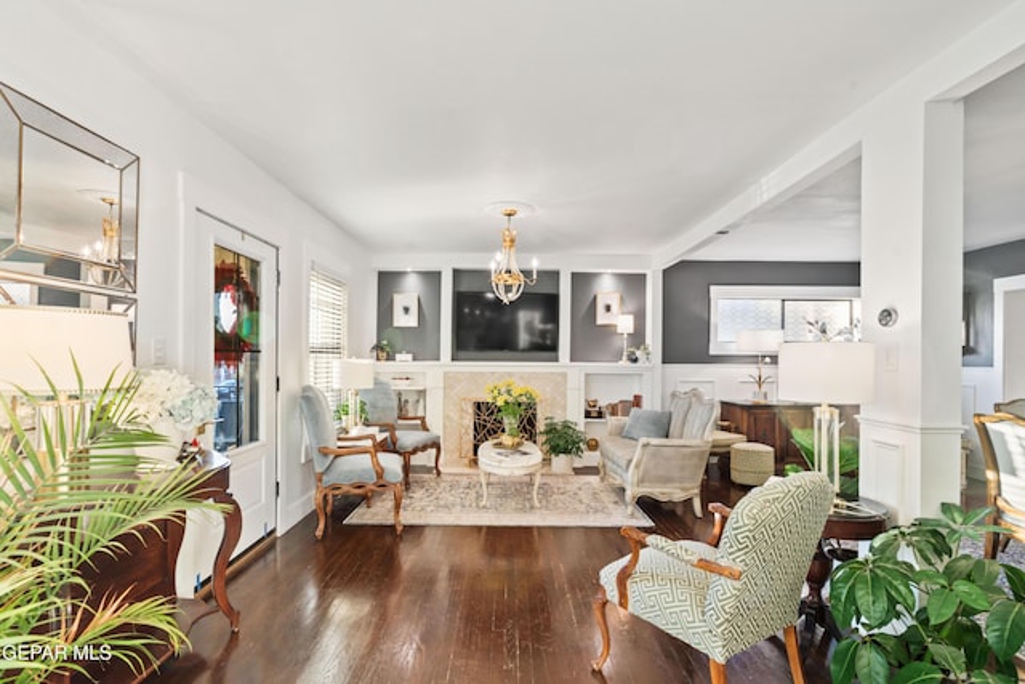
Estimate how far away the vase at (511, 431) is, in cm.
460.9
